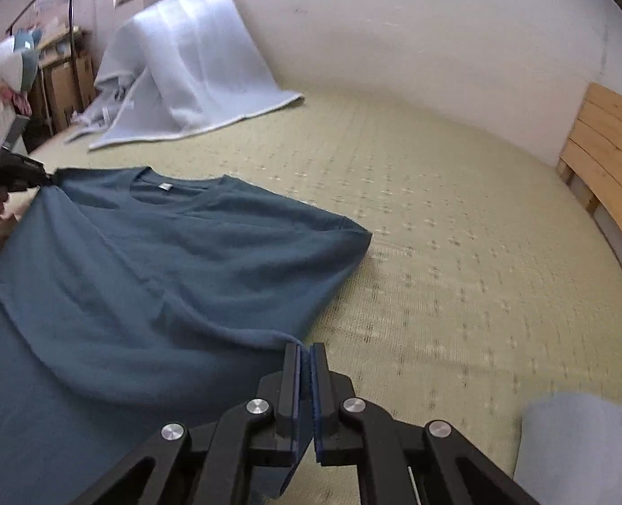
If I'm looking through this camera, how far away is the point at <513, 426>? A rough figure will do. 0.16 m
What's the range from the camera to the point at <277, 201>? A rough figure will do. 0.32 m
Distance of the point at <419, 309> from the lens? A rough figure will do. 0.25 m
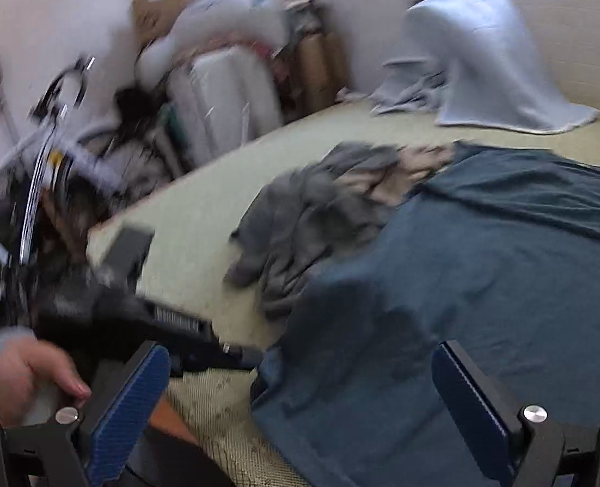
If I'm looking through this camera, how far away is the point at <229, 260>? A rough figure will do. 0.51 m
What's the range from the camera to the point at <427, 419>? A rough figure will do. 0.23 m
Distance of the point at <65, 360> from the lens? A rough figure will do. 0.16 m
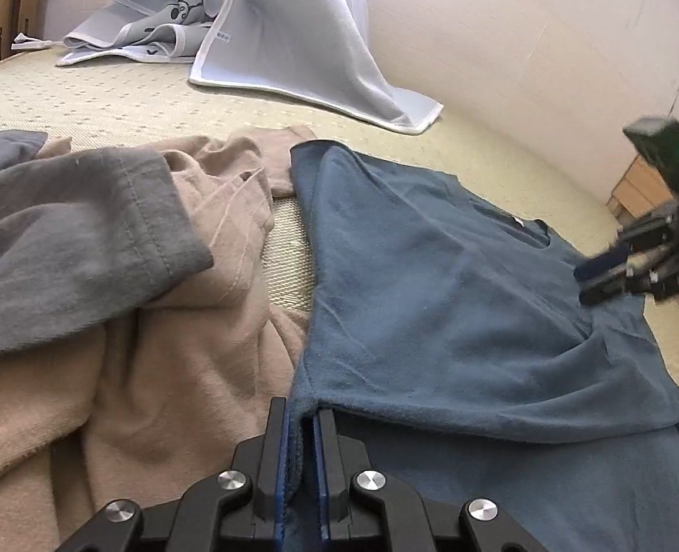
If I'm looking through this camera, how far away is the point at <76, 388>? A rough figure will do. 0.07 m
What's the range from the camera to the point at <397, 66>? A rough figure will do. 0.94 m
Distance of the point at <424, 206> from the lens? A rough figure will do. 0.31 m
